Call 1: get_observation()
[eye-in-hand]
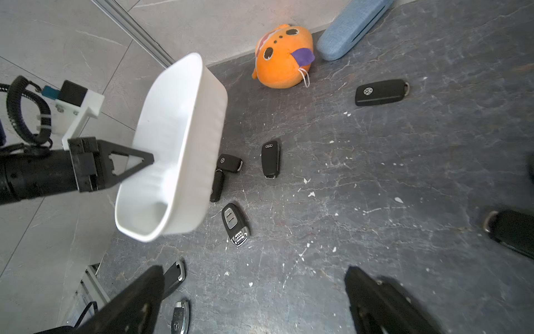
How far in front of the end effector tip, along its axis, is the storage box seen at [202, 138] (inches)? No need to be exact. About 7 inches, forward only.
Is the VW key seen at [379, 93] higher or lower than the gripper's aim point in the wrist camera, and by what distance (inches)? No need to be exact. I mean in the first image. You need 2 inches up.
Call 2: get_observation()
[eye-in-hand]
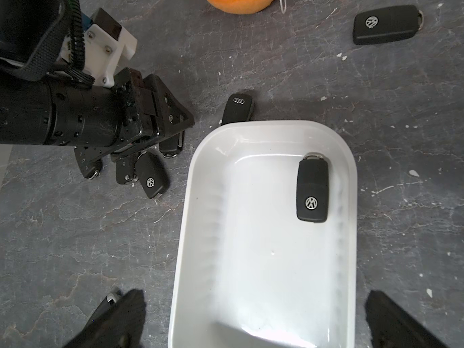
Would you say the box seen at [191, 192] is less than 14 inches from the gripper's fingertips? yes
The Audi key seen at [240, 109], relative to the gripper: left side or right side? Going by the photo, left.
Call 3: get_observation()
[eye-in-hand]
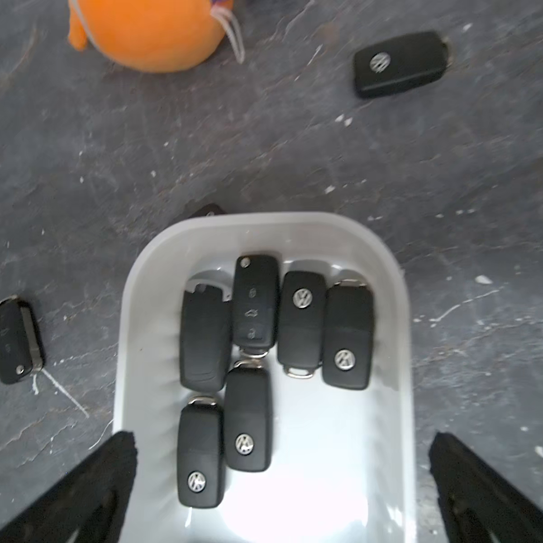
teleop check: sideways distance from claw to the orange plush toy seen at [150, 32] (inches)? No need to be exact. 4 inches to the left, roughly.
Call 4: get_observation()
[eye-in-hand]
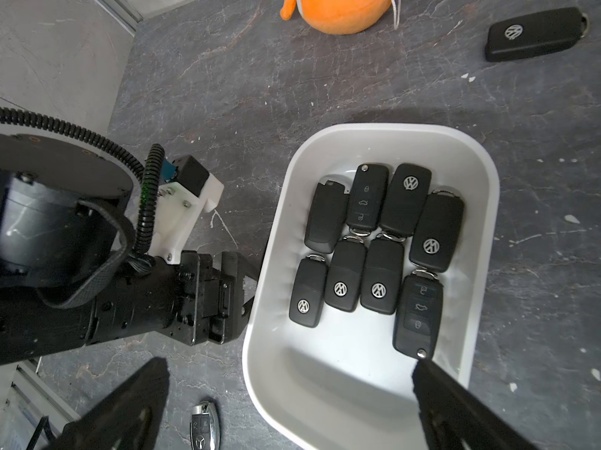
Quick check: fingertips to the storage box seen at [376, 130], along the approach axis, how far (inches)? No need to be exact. Close to 6 inches.
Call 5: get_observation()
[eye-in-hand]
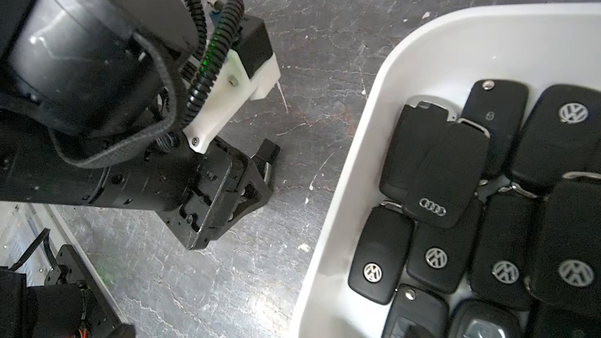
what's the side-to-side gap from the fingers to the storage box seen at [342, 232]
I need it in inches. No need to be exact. About 2 inches to the right, I think.
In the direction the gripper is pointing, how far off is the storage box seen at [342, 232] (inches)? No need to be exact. 4 inches forward.
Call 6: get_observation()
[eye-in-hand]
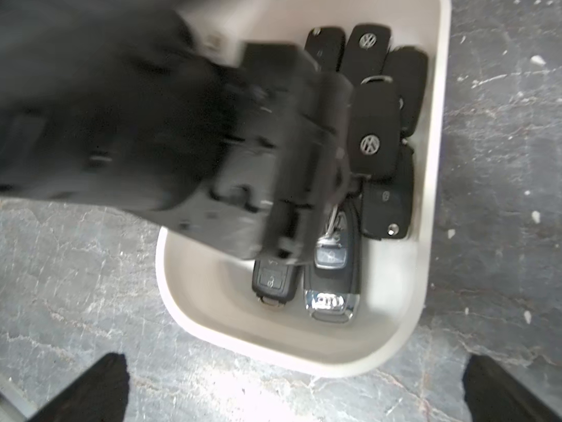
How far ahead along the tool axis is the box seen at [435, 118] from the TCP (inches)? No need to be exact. About 5 inches, forward only.
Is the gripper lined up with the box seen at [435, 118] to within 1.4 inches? no
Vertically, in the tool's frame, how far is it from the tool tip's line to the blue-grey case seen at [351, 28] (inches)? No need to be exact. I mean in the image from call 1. About 6 inches up.
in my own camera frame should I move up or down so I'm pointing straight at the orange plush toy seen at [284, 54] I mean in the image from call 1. Up, in the camera frame.
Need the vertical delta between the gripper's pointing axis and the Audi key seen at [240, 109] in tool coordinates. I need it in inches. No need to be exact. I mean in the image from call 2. Go 1 inch up.
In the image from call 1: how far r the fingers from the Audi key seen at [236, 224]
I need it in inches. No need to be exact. Around 10 inches, I'd say.
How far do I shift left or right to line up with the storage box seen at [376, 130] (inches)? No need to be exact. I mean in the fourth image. It's 3 inches to the right.
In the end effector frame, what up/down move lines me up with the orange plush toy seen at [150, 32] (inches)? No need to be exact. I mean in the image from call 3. The orange plush toy seen at [150, 32] is 5 inches up.
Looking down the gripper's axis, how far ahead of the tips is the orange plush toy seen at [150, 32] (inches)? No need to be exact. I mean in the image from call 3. Around 7 inches forward.
